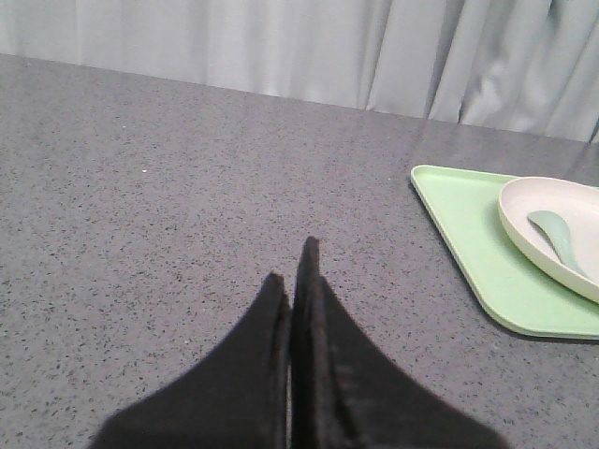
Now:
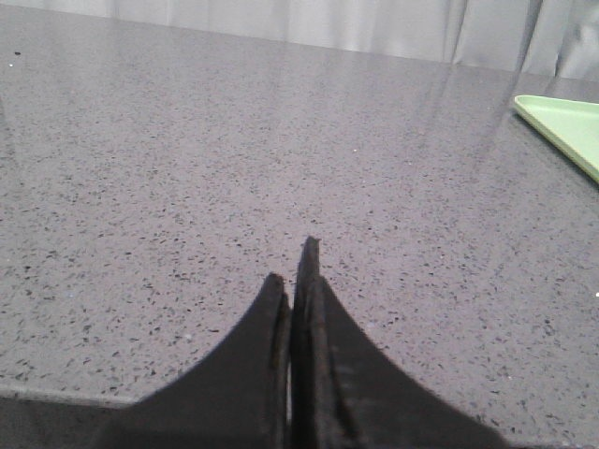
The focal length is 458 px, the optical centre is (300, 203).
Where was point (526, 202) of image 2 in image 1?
[398, 312]
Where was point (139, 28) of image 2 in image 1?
[48, 69]
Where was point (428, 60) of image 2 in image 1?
[343, 105]
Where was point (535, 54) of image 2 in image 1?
[441, 103]
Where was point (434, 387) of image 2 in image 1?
out of view
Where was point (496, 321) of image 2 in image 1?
out of view
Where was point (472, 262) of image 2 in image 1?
hidden
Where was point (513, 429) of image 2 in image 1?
out of view
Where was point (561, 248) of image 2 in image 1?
[417, 372]
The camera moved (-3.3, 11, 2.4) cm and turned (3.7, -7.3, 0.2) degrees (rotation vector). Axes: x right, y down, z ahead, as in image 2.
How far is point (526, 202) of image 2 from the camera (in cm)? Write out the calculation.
Same point in image 1: (398, 312)
Lens distortion: small
With the camera's turn undone = (398, 312) rotated by (-3.7, 7.3, -0.2) degrees = (464, 348)
Shift in y = 348 - 202 = 146 px
Pixels from centre = 348 - 203 = 145 px
Depth = (focal length * move down - pixels from centre * move ahead) / shift = (458 * 11 - 145 * 2.4) / 146 = (5038 - 348) / 146 = 4690 / 146 = 32.1 cm
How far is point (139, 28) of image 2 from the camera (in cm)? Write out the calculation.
Same point in image 1: (48, 69)
Lens distortion: small
With the camera's turn undone = (48, 69) rotated by (-3.7, 7.3, -0.2) degrees = (122, 108)
Shift in y = 108 - 28 = 80 px
Pixels from centre = 108 - 203 = -95 px
Depth = (focal length * move down - pixels from centre * move ahead) / shift = (458 * 11 - (-95) * 2.4) / 80 = (5038 - (-228)) / 80 = 5266 / 80 = 65.8 cm
